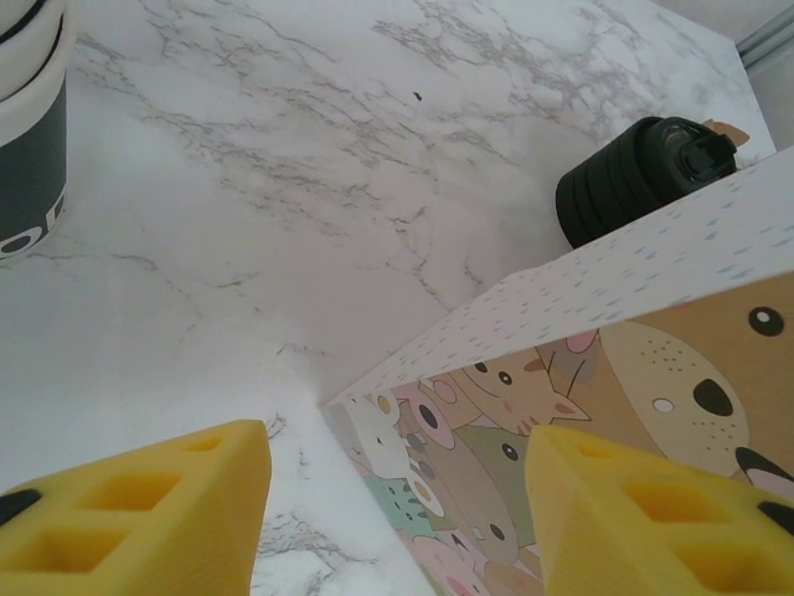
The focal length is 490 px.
[request] Give the lateral move that would center the gripper on the cup seen at (34, 112). No need to be exact. Say it as you would aloud.
[reply] left: ten centimetres
[request] Tool tip moves 10 centimetres along its heading. Still short of the cup seen at (34, 112) afterwards?
[reply] no
